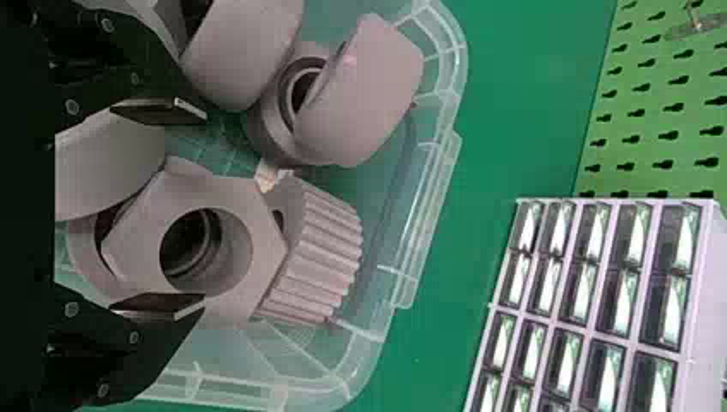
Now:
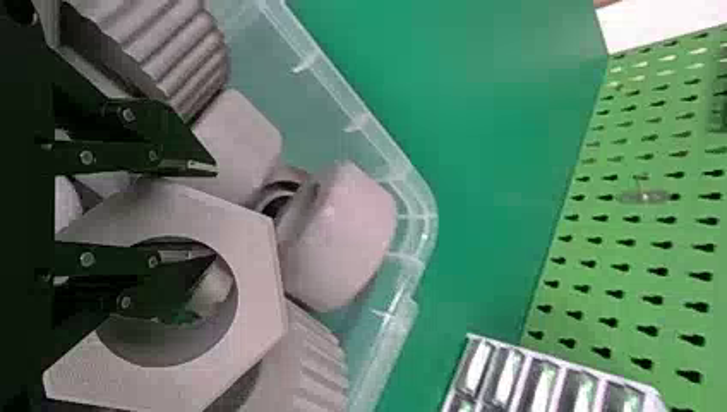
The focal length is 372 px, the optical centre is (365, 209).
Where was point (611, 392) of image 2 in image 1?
[666, 214]
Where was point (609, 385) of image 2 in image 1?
[665, 209]
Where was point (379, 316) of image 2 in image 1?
[425, 148]
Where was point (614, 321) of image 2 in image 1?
[669, 163]
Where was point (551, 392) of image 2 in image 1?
[606, 229]
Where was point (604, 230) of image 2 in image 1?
[652, 75]
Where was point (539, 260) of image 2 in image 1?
[582, 121]
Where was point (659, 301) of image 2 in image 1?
[719, 131]
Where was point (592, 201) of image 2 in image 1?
[636, 48]
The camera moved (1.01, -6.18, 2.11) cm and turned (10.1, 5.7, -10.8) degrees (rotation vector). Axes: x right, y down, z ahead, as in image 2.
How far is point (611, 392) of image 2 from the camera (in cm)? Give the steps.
In image 1: (666, 214)
Lens distortion: small
Without the rotation = (666, 214) rotated by (-10.1, -5.7, 10.8) degrees = (605, 329)
Parallax in y = 329 - 392 = -63 px
Pixels from centre = 329 - 209 = 120 px
Depth = (focal length * move down - pixels from centre * move ahead) / parallax = (372 * (-6.18) - 120 * 2.11) / (-63) = (-2298.96 - 253.2) / (-63) = -2552.16 / (-63) = 40.5 cm
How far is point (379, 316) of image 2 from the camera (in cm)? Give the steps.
In image 1: (425, 148)
Lens distortion: small
Without the rotation = (425, 148) rotated by (-10.1, -5.7, 10.8) degrees = (391, 223)
Parallax in y = 223 - 316 = -93 px
Pixels from centre = 223 - 209 = 14 px
Depth = (focal length * move down - pixels from centre * move ahead) / parallax = (372 * (-6.18) - 14 * 2.11) / (-93) = (-2298.96 - 29.54) / (-93) = -2328.5 / (-93) = 25.0 cm
